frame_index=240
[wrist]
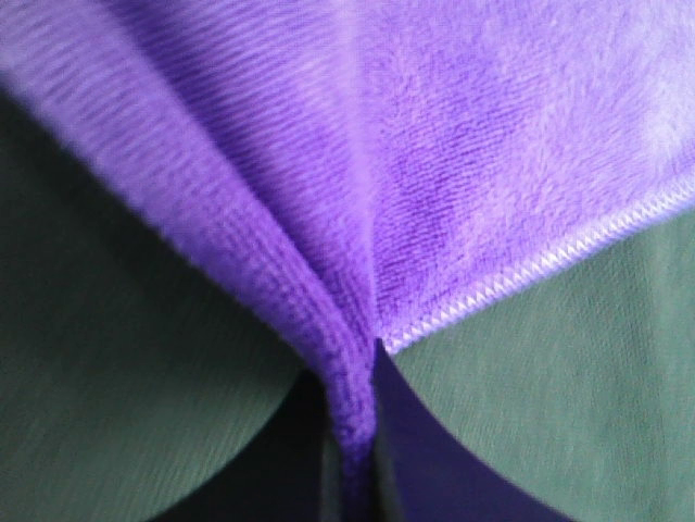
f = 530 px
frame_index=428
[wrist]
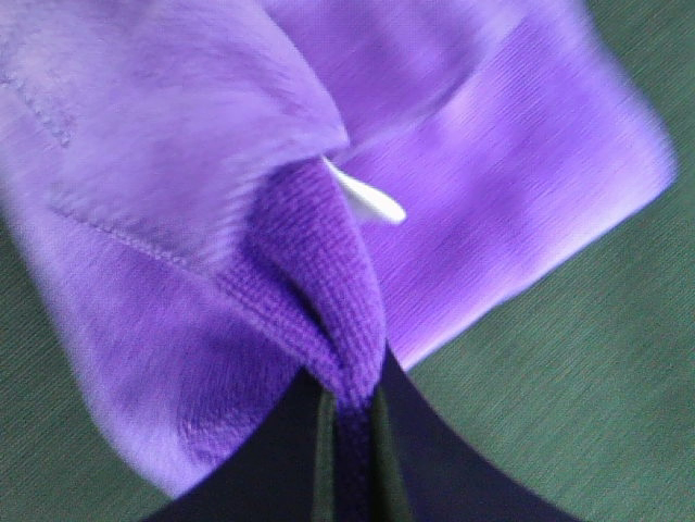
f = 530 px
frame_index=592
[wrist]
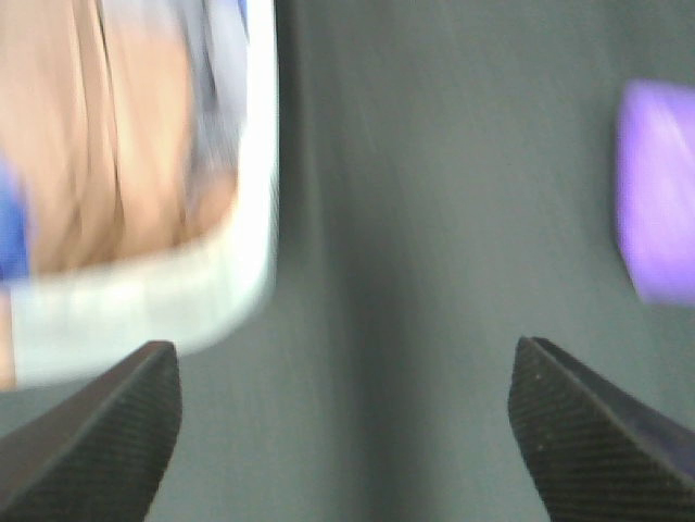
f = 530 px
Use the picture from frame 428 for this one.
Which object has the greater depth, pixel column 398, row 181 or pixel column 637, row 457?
pixel column 637, row 457
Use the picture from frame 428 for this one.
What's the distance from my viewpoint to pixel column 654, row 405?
about 0.210m
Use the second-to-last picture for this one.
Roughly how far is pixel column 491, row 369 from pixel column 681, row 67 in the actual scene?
about 0.129m
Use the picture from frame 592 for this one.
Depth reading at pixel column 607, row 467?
about 0.083m
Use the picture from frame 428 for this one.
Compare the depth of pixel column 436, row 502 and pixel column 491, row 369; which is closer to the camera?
pixel column 436, row 502
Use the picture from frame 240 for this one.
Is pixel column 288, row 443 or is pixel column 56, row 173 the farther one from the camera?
pixel column 56, row 173
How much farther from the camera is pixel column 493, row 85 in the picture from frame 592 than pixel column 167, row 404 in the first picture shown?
0.304m
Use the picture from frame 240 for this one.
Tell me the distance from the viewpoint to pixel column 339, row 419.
about 0.086m
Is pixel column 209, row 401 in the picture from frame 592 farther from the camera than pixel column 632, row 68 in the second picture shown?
yes
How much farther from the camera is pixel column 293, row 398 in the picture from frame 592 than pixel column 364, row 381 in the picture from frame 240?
0.277m
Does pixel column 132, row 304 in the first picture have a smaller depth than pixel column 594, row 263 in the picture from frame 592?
yes
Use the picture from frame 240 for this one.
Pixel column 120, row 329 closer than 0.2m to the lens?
yes
